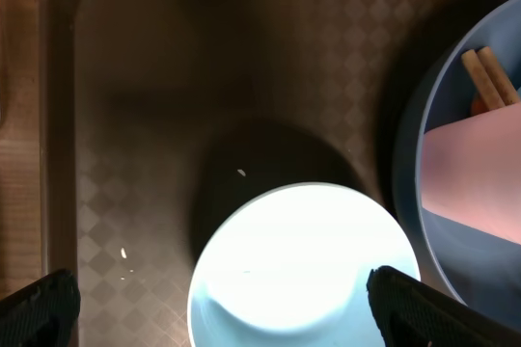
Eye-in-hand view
- the chopsticks at (488, 74) left-right relation to gripper: right
- the pink-inside cup at (474, 178) relative to gripper: 12.2 cm right / 0.5 cm up / 6.2 cm forward
- the brown tray at (141, 145) left or right of hand: left
- TCP to the white-blue bowl at (302, 266) along tool axis: 8.2 cm
- lateral correction for the white-blue bowl at (302, 266): 5.2 cm right
- lateral correction for the blue plate at (407, 173): 10.1 cm right
- the blue plate at (407, 173) camera range: 16.7 cm
- the chopsticks at (488, 74) forward offset from the gripper tips along the approach axis: 13.5 cm
